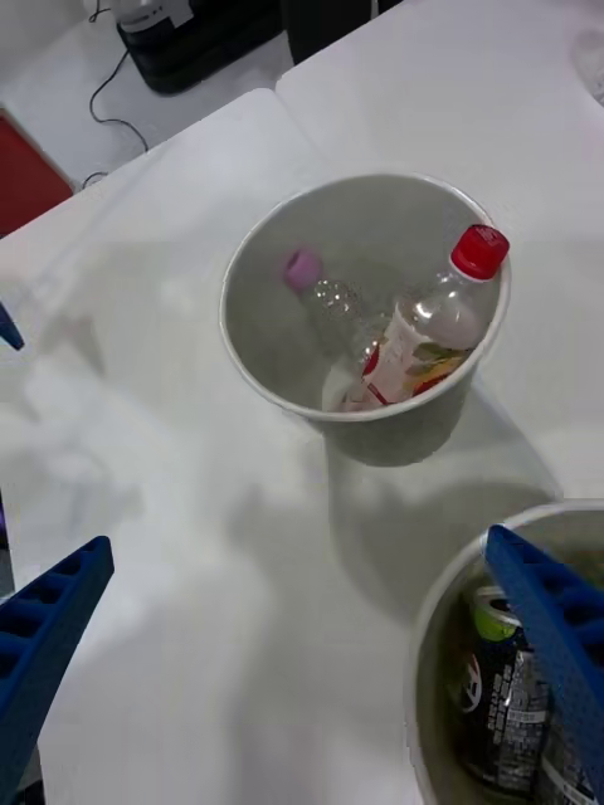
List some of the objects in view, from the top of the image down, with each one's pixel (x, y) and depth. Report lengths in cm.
1. gray bucket: [384, 234], 42.9 cm
2. plastic bottle with red cap: [429, 333], 34.0 cm
3. gray bucket: [573, 531], 31.7 cm
4. black beverage can: [502, 702], 28.0 cm

